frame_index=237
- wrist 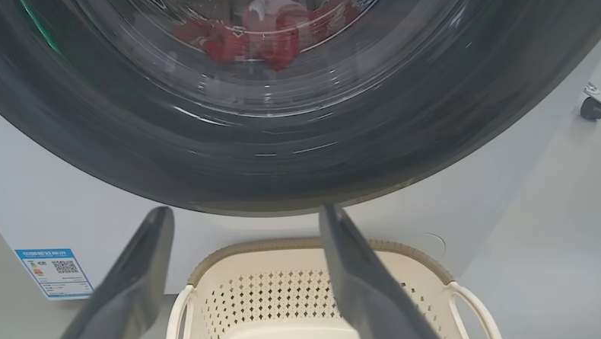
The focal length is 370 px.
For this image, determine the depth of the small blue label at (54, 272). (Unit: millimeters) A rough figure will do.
398mm
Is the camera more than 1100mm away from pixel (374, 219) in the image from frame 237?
no
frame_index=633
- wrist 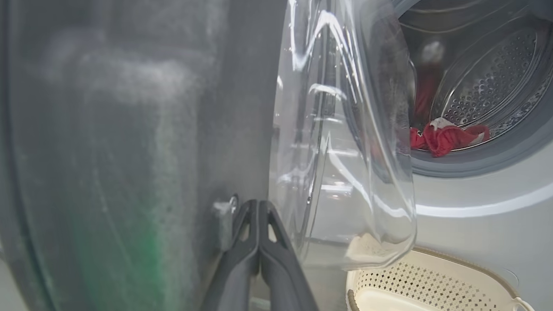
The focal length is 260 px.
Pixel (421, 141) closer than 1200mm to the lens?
yes
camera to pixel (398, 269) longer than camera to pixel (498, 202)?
yes
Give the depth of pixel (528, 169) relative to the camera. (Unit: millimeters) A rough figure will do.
440mm
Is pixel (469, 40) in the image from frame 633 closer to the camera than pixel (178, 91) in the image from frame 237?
no
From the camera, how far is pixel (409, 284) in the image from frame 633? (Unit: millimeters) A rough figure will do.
582mm
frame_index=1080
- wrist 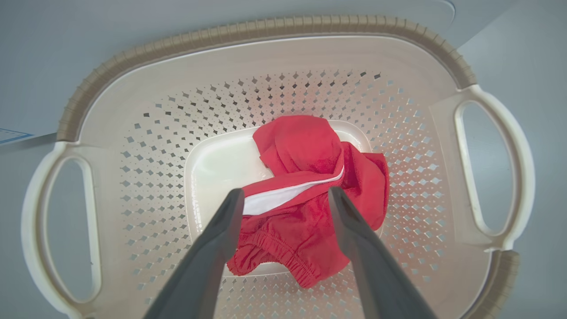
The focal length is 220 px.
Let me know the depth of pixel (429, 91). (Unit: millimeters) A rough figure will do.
154mm
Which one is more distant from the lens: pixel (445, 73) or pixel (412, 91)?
pixel (412, 91)
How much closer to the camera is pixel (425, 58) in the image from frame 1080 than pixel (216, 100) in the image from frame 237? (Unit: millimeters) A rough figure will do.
181mm
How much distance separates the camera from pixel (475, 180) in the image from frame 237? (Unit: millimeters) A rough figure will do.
421mm
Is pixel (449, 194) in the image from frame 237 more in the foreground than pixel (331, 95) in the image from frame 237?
no
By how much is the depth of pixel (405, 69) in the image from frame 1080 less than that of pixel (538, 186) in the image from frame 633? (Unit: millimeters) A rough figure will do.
283mm
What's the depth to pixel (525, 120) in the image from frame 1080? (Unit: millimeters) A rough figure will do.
323mm
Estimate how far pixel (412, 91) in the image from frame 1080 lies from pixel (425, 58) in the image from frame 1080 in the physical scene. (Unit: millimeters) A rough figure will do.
26mm
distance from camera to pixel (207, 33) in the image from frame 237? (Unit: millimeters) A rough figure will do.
318mm
